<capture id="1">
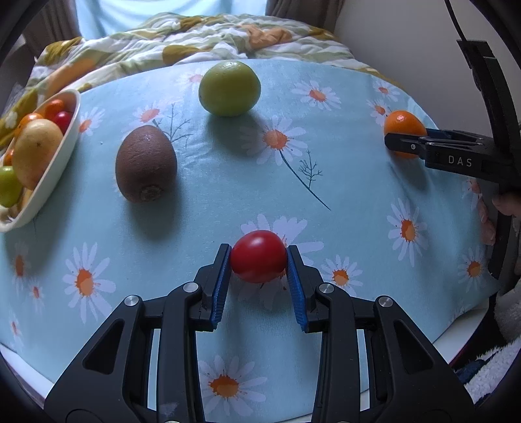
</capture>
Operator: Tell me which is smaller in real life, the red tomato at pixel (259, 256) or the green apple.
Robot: The red tomato
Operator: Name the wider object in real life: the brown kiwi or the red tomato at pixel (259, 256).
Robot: The brown kiwi
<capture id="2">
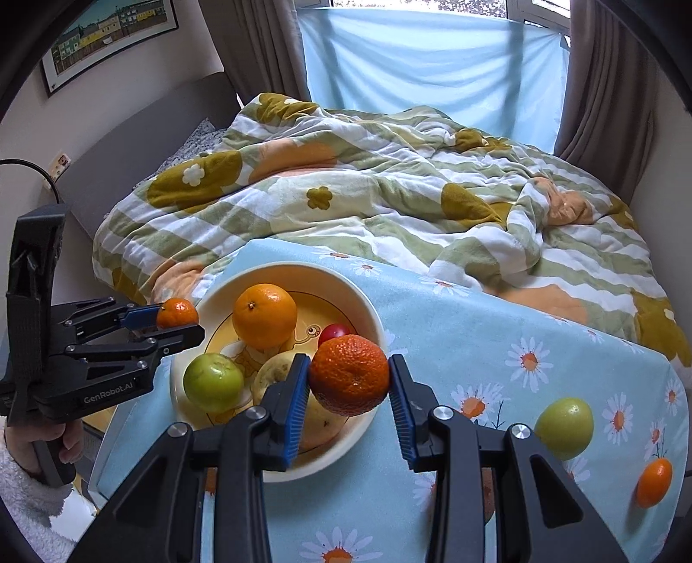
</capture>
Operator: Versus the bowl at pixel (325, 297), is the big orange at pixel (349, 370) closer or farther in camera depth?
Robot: Closer
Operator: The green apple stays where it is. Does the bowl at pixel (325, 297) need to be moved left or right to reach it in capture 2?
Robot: Left
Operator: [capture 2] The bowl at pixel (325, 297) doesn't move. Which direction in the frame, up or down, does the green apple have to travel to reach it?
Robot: Up
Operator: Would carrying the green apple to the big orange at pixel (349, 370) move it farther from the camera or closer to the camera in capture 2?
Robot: Closer
